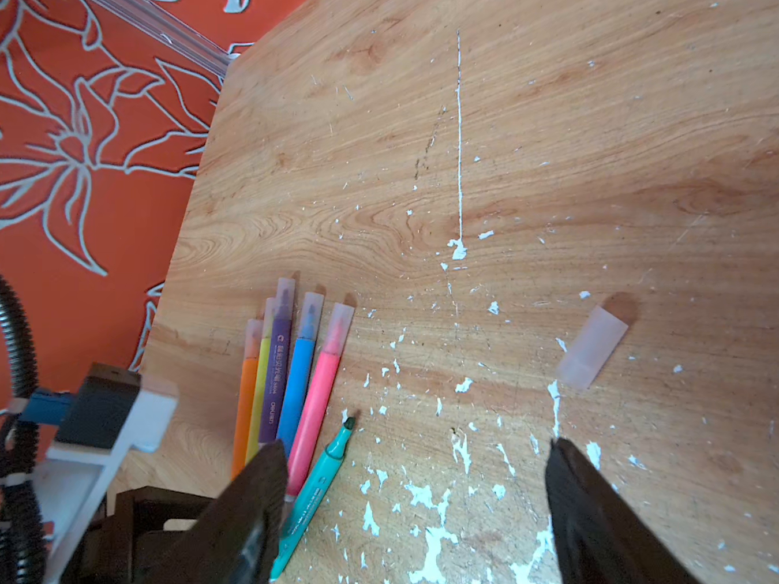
Q: Scanning the photo from top to bottom, which of the blue pen near (312, 299) or the pink pen near (316, 402) would you reach last? Format: JSON
A: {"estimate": "the pink pen"}
Q: With a dark bar growing down from the image's top, would the blue pen near (312, 299) stay uncovered longer than the pink pen near (316, 402)? Format: JSON
A: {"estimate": "no"}
